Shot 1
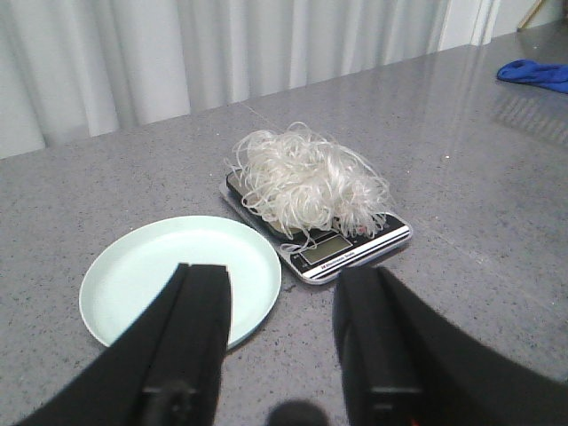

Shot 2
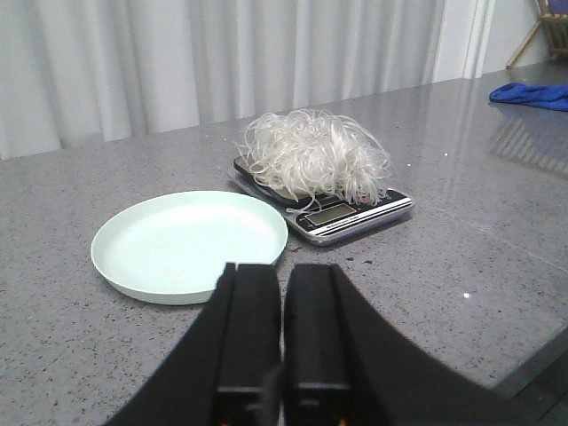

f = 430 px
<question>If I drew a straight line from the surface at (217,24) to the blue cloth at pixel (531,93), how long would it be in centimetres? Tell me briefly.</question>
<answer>67.1 centimeters or so.</answer>
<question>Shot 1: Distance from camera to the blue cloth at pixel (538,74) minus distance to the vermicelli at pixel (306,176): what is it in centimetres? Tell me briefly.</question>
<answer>It's 45.7 centimeters farther away.</answer>
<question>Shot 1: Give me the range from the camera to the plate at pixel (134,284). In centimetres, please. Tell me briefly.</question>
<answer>Looks like 42.2 centimeters.</answer>
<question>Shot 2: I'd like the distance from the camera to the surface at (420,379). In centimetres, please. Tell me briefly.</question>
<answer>Somewhere near 6.7 centimeters.</answer>
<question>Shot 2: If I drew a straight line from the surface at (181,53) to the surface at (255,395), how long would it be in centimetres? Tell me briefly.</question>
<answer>I get 74.0 centimeters.</answer>
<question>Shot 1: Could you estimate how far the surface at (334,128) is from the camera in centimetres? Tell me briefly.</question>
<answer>Close to 72.3 centimeters.</answer>
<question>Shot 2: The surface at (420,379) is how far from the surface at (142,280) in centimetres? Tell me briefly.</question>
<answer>Best guess: 35.0 centimeters.</answer>
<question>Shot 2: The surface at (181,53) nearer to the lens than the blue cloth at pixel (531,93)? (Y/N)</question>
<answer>Y</answer>
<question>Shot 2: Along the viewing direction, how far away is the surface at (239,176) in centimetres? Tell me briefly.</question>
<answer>I'd say 54.2 centimeters.</answer>
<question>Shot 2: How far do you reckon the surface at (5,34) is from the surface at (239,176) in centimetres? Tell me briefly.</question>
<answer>Looks like 37.4 centimeters.</answer>
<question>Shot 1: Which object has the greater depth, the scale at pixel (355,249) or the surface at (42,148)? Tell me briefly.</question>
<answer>Probably the surface at (42,148).</answer>
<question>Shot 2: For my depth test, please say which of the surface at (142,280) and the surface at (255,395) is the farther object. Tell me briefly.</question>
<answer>That's the surface at (142,280).</answer>
